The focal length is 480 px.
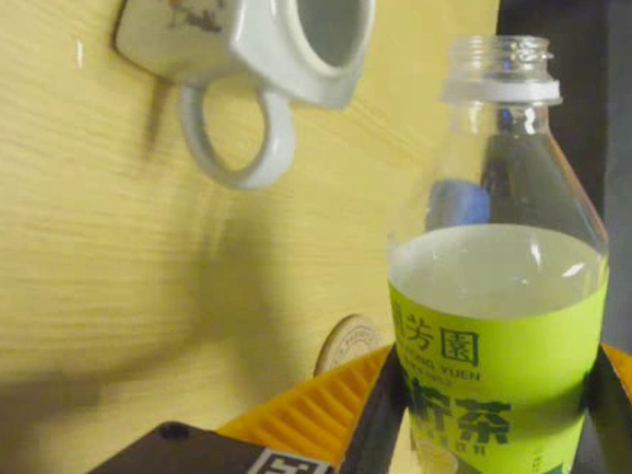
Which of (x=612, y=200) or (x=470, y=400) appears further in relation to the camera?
(x=612, y=200)

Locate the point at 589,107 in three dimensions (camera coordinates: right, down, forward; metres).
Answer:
(0.408, -0.219, 0.584)

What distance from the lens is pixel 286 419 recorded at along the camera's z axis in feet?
0.36

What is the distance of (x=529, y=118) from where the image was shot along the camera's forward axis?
9.8cm

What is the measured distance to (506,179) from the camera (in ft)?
0.33

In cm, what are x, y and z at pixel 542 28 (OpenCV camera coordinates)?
(36.4, -40.0, 63.3)

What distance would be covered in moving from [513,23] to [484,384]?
0.77 metres

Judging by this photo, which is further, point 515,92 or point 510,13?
point 510,13

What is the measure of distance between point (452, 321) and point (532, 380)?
2.7cm

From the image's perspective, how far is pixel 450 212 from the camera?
0.10m

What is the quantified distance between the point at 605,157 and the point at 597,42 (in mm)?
241

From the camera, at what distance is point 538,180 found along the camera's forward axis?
98 mm

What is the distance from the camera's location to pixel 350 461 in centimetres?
9.0

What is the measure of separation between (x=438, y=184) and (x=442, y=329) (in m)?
0.04

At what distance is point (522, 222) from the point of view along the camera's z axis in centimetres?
9.7

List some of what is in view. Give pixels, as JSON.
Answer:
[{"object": "round coaster", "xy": [354, 338]}, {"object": "green-labelled water bottle", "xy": [499, 297]}]

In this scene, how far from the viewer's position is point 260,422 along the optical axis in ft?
0.35

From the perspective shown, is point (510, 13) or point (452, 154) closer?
point (452, 154)
